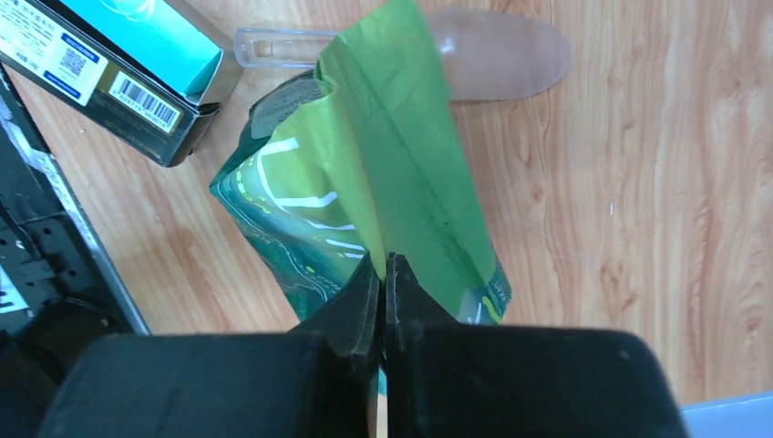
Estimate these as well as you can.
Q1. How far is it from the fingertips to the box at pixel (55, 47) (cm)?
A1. 25.5

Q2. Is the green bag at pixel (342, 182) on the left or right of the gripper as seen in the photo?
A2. left

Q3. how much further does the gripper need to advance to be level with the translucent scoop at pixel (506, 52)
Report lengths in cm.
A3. 18.9

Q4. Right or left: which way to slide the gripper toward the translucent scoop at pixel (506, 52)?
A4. right

